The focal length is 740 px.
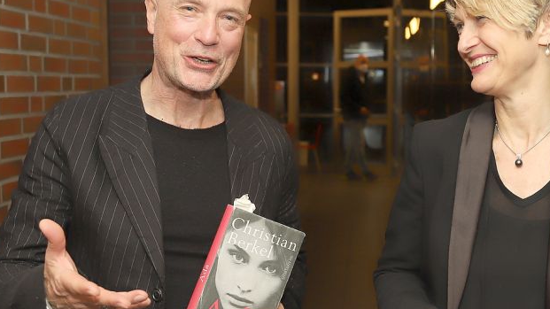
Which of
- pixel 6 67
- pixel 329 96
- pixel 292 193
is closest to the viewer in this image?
pixel 292 193

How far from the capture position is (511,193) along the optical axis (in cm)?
165

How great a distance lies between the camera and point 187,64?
1824 mm

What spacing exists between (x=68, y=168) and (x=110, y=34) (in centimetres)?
436

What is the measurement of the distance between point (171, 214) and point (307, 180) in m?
10.2

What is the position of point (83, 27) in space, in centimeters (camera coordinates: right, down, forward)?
(-105, -70, 417)

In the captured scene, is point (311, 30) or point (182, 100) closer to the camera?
point (182, 100)

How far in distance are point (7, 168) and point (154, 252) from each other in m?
1.78

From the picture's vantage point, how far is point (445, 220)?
1.69m

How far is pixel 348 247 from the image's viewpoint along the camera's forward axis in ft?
23.4

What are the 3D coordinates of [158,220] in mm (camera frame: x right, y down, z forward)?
(-268, 152, 1732)

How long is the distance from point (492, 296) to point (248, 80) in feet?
36.7

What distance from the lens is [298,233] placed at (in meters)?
1.67

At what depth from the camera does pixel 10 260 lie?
1707 mm

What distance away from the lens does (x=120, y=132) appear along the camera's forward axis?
5.96 ft

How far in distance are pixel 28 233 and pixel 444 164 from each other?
3.19ft

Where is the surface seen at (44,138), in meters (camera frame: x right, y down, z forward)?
(-0.54, -0.04, 1.78)

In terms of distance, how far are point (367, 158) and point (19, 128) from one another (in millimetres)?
11427

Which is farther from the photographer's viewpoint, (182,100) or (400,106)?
(400,106)

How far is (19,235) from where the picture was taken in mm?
1707

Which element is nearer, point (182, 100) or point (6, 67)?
point (182, 100)

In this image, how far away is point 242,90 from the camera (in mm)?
11089

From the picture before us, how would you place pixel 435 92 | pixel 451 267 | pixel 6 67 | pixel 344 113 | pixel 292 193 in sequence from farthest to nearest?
pixel 344 113 → pixel 435 92 → pixel 6 67 → pixel 292 193 → pixel 451 267
